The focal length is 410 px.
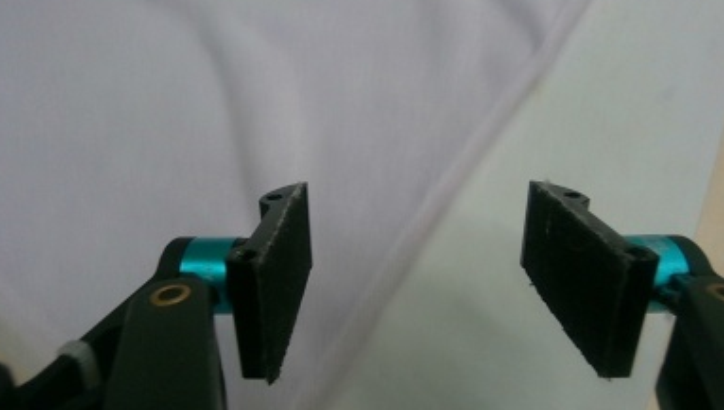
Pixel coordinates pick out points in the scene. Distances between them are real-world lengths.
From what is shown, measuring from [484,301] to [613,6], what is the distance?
0.178m

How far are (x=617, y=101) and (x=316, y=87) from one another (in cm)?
13.1

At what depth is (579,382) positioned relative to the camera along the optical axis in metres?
0.115

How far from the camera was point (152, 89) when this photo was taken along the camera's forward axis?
0.650 ft

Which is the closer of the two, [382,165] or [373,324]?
[373,324]

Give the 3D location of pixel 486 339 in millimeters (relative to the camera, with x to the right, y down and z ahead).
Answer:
(38, 41, 124)

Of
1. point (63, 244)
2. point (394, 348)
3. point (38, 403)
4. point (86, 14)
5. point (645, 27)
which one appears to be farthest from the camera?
point (86, 14)

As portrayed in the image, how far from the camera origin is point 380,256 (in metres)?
0.141

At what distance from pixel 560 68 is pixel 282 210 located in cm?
15.7

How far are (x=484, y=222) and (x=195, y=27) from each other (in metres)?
0.186

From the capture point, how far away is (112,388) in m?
0.051

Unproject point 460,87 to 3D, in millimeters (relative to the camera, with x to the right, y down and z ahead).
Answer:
(44, -52, 181)

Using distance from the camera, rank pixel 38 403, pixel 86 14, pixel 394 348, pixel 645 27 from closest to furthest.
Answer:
pixel 38 403
pixel 394 348
pixel 645 27
pixel 86 14

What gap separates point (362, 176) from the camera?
160mm

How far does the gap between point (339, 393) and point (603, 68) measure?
0.577 ft

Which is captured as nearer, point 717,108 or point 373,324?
point 373,324

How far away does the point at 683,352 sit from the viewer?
0.065 m

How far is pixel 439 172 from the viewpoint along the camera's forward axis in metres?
0.158

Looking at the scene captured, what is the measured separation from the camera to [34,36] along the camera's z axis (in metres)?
0.231

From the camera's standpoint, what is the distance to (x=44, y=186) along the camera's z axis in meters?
0.171

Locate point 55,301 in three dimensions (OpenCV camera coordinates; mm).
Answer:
(-104, 33, 144)

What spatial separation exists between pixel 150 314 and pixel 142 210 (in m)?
0.112

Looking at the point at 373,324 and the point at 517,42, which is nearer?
the point at 373,324
